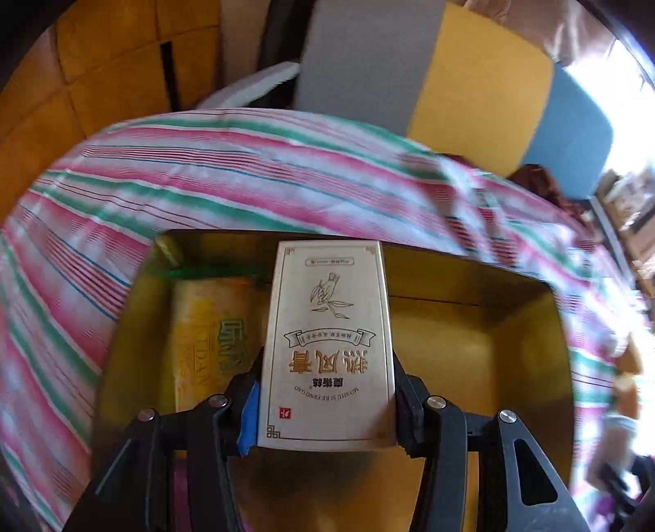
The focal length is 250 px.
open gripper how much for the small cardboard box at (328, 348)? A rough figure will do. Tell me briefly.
To fit around the small cardboard box at (328, 348), the fingers should spread 5 cm.
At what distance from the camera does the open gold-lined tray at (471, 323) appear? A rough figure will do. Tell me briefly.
Looking through the camera, the open gold-lined tray at (471, 323) is about 17 cm away.
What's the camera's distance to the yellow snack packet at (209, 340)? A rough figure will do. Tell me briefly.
Looking through the camera, the yellow snack packet at (209, 340) is about 12 cm away.
